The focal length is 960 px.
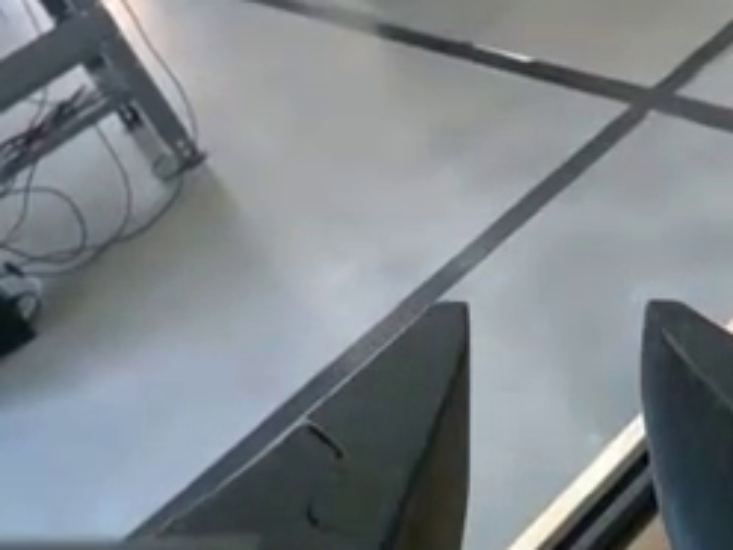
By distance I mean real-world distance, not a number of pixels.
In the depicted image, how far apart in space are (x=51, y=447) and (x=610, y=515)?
6.934ft

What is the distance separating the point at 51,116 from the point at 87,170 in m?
0.27

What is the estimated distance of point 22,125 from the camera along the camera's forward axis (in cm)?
333.5

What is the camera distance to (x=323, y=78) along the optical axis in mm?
3264

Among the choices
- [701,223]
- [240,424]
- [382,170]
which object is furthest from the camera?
[382,170]

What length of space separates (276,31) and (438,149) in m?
1.46

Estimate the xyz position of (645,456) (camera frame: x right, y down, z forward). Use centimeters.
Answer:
(12.9, 8.3, 43.7)

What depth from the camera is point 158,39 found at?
4.24 metres

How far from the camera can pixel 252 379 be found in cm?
219.0

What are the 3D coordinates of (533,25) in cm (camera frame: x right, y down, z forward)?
(52.1, -77.9, 289.7)

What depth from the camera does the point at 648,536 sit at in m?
0.43

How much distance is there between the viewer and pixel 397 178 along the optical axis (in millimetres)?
2568

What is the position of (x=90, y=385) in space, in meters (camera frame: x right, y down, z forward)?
(-0.666, 0.264, 2.470)

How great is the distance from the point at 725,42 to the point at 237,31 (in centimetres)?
220.0

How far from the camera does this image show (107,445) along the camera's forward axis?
7.412 feet

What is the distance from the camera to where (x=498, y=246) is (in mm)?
2152

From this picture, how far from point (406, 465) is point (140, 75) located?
3179 mm

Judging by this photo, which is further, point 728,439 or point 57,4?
point 57,4

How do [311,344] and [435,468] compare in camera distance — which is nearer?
[435,468]

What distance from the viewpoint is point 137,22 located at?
4.53 m

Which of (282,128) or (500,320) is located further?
(282,128)

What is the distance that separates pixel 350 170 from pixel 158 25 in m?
2.07

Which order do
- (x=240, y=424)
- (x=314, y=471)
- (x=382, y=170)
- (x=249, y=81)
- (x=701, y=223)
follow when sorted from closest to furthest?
1. (x=314, y=471)
2. (x=701, y=223)
3. (x=240, y=424)
4. (x=382, y=170)
5. (x=249, y=81)
